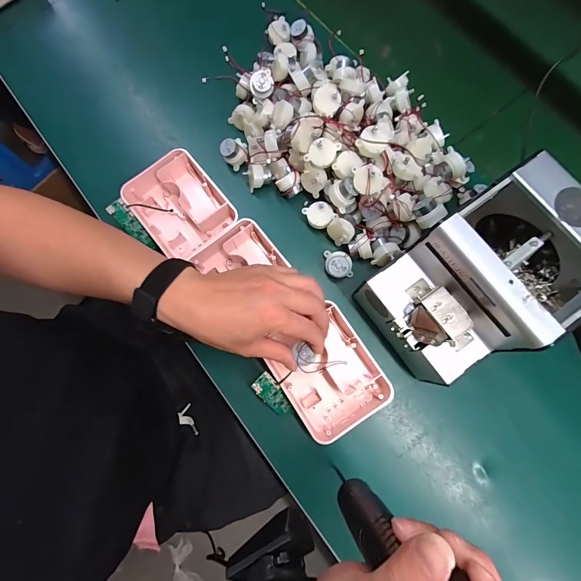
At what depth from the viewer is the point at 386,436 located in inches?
14.89

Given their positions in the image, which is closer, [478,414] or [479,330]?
[479,330]

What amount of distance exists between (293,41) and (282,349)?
0.433 m

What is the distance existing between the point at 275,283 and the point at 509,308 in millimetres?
193

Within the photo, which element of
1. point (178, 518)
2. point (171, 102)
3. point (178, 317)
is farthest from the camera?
point (171, 102)

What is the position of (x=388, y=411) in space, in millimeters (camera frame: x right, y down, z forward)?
(113, 139, 383)

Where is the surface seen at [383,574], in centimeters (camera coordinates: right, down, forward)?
(4.8, 14.7, 17.4)

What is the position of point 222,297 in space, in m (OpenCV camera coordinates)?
(-0.060, 0.006, 0.284)

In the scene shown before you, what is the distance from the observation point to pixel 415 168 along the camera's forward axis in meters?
0.373

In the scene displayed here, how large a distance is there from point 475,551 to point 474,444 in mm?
221

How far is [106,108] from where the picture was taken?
0.589 m

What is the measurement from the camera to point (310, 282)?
0.320m

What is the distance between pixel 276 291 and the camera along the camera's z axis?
29.3 cm

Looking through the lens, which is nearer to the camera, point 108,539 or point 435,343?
point 435,343

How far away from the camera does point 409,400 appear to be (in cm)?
38.7

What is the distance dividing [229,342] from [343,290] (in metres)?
0.179

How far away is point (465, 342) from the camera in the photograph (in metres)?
0.316

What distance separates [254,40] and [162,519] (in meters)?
0.803

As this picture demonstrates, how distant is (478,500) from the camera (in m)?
0.359

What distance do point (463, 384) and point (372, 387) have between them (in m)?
0.116

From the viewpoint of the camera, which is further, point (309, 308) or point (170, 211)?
point (170, 211)

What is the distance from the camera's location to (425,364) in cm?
35.7

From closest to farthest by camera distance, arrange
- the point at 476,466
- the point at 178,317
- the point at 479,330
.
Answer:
1. the point at 178,317
2. the point at 479,330
3. the point at 476,466
